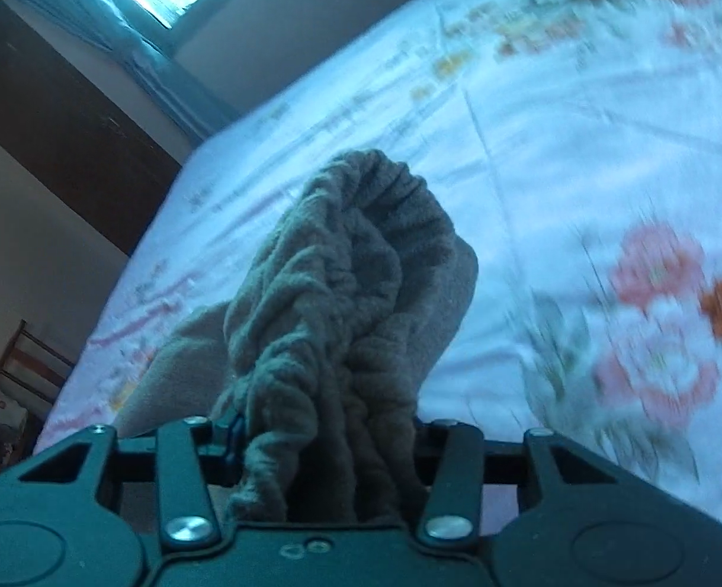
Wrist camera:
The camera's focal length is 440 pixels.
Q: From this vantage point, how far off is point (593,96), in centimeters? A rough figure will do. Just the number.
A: 32
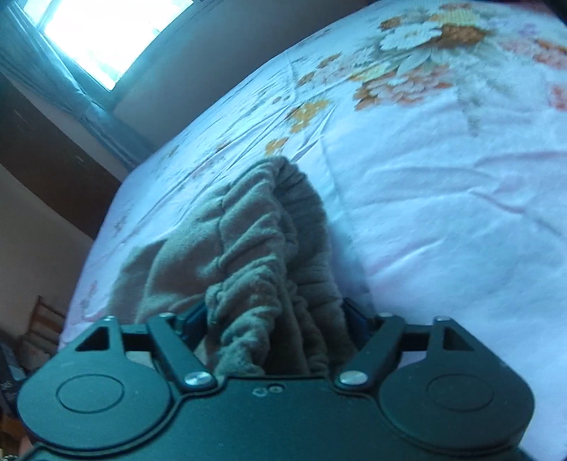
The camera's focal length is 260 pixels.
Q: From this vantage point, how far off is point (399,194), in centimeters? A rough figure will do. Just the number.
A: 17
